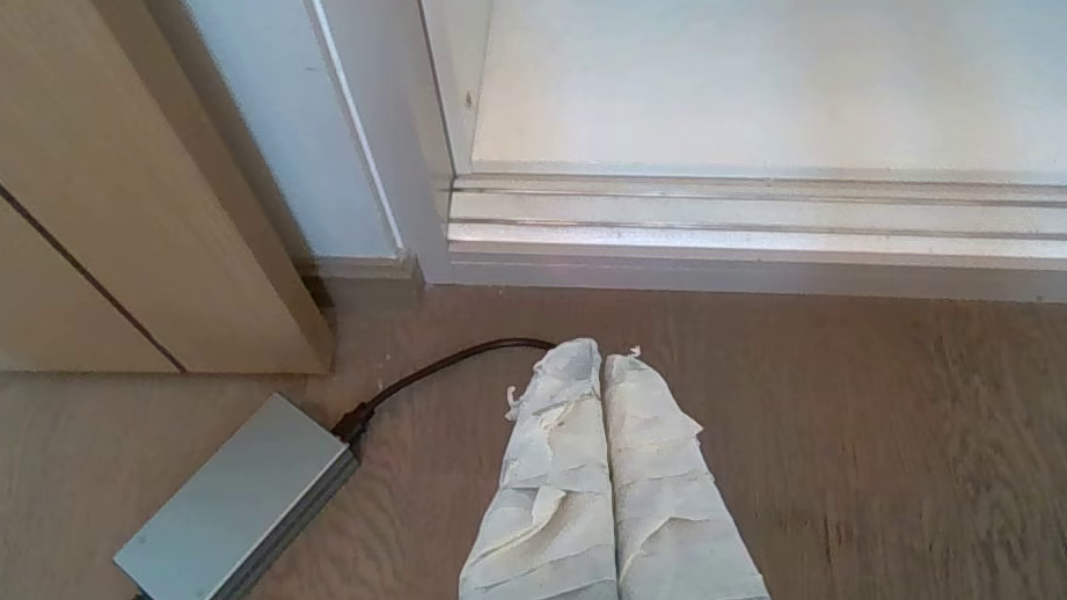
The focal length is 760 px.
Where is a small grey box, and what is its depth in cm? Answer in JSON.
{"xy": [210, 542], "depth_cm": 68.0}
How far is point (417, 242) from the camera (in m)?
0.782
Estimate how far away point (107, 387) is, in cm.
82.0
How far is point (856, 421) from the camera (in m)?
0.766
